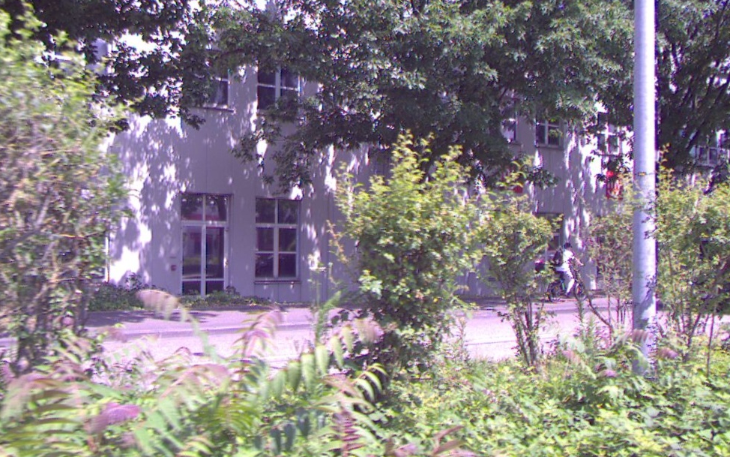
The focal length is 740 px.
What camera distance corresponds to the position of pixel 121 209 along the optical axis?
346 cm

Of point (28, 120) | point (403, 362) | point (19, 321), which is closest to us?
point (28, 120)

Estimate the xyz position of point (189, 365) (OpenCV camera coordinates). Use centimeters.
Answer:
(-218, 165, 899)

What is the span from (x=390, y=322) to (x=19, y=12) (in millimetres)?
2445

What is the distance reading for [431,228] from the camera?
161 inches

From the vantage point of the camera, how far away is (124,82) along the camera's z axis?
48.9ft

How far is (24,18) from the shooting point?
2952mm

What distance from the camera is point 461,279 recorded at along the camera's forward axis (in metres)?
4.53

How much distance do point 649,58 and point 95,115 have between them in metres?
4.69

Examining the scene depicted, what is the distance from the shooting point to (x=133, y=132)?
2404 centimetres

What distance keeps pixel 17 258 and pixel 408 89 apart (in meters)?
15.6

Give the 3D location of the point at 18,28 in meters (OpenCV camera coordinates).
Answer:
(-1.45, -0.81, 2.94)

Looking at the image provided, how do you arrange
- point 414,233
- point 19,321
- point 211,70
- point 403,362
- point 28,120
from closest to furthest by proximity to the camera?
point 28,120, point 19,321, point 414,233, point 403,362, point 211,70

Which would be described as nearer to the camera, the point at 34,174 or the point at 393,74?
the point at 34,174

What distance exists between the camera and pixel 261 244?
89.5 ft

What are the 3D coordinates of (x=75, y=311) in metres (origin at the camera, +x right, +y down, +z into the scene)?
(-1.48, 0.40, 3.62)

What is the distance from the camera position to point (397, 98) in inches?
678

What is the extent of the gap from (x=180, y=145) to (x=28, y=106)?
23.3m

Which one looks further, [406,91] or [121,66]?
[406,91]

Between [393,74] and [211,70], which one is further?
[393,74]

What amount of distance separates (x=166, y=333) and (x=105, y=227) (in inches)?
382

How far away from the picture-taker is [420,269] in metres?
4.27

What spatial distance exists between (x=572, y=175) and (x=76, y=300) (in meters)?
36.2
